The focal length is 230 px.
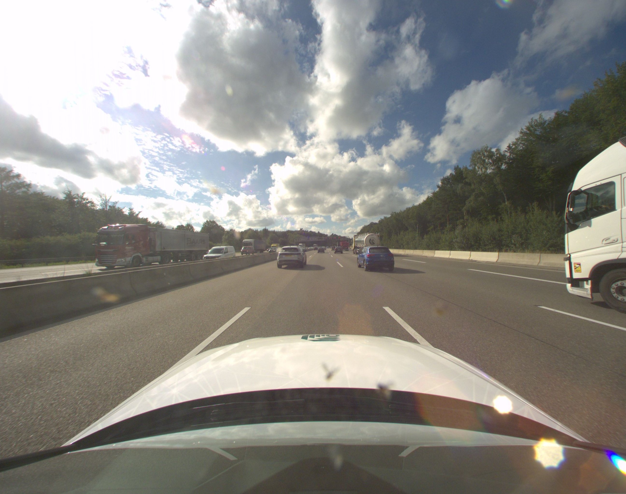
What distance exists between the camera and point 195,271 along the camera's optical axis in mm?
11840

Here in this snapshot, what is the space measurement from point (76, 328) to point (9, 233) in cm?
5768

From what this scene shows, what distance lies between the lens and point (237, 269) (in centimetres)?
1710

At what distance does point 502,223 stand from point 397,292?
4828 centimetres

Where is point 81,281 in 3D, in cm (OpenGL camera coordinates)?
(-625, -94, -620)

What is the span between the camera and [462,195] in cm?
5798

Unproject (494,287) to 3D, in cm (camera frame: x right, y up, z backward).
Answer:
(626, -146, -828)

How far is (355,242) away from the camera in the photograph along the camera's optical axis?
47153mm

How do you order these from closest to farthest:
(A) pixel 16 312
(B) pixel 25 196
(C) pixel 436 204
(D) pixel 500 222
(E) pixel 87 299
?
(A) pixel 16 312
(E) pixel 87 299
(D) pixel 500 222
(B) pixel 25 196
(C) pixel 436 204

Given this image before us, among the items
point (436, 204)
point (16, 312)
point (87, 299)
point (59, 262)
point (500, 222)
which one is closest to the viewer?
point (16, 312)

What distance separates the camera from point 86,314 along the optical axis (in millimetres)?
5543

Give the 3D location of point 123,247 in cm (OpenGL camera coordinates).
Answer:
(-1611, -14, -1944)

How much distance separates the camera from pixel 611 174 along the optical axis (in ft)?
17.0

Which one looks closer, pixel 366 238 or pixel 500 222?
pixel 366 238

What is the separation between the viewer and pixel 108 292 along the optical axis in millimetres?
6899

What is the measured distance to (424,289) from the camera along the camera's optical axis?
8.07 m

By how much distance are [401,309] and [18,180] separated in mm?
65691

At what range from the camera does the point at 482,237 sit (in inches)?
1746

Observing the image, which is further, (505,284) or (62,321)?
(505,284)

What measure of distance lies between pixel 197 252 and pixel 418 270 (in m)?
27.1

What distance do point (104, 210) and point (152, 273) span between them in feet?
228

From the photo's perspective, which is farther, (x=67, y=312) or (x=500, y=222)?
(x=500, y=222)

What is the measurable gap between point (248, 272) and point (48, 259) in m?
26.9
